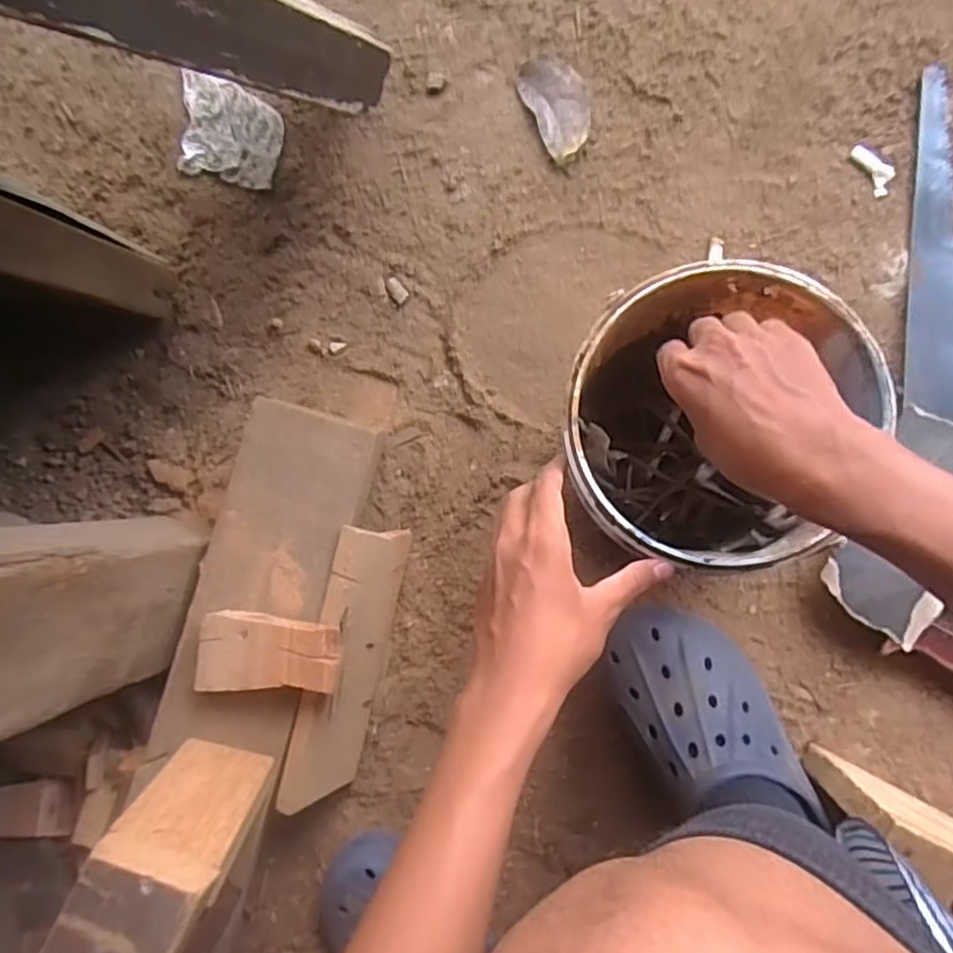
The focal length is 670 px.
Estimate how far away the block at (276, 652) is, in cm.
51.2
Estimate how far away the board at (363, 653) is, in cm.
56.0
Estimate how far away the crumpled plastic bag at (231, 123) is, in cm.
63.5
